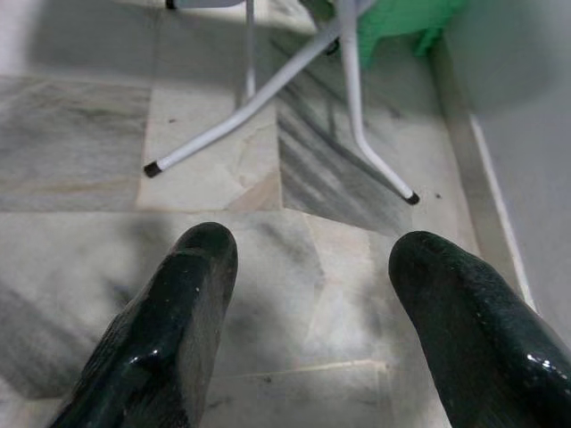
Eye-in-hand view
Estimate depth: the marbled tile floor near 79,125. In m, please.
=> Its depth is about 0.789 metres.
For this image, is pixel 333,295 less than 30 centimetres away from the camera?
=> no
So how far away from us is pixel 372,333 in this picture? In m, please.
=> Approximately 0.745 metres.
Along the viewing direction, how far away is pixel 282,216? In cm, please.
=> Roughly 79.3 centimetres from the viewpoint.
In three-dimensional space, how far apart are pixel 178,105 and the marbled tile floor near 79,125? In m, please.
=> Looks like 0.214 metres.
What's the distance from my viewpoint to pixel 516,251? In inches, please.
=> Close to 31.8 inches.
